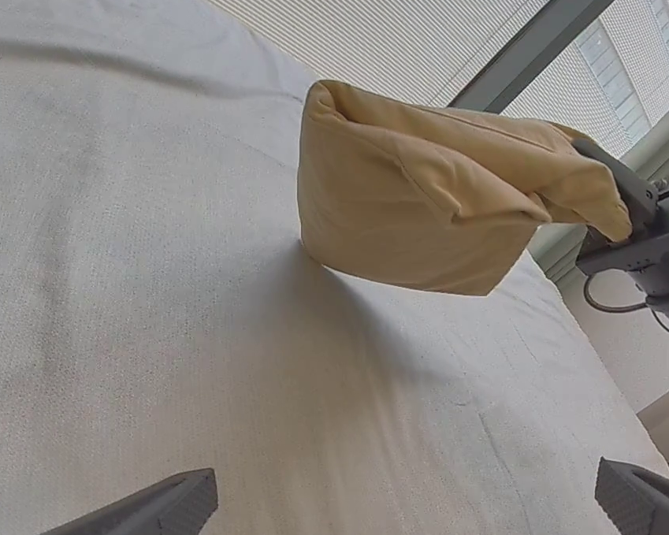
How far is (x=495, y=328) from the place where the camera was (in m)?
0.611

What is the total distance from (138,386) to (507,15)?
151.9 cm

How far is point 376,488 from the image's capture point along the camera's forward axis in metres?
0.265

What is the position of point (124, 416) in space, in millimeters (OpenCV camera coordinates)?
(-112, 77, 199)

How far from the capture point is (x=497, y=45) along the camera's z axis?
1.259m

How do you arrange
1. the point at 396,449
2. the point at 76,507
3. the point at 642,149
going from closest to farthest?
the point at 76,507
the point at 396,449
the point at 642,149

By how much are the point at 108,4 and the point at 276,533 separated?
0.669 metres

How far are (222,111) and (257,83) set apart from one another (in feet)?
0.635

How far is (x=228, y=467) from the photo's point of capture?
8.48 inches

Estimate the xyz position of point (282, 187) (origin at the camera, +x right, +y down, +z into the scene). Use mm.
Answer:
(-61, -92, 472)

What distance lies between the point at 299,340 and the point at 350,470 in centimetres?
10.8

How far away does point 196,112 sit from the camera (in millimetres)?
459

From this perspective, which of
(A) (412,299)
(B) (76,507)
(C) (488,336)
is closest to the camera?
(B) (76,507)

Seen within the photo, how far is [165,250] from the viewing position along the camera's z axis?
0.970 ft

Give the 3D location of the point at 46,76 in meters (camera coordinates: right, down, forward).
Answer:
(-0.271, -0.174, 0.321)

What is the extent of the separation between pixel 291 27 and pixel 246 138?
31.25 inches

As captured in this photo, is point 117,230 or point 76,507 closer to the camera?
point 76,507

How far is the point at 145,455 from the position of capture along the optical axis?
0.192 meters

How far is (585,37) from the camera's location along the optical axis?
3.821ft

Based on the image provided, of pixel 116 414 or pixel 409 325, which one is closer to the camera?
pixel 116 414

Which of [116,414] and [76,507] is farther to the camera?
[116,414]

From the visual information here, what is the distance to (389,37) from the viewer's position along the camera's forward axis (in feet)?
3.861

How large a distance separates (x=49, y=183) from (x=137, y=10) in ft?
1.531
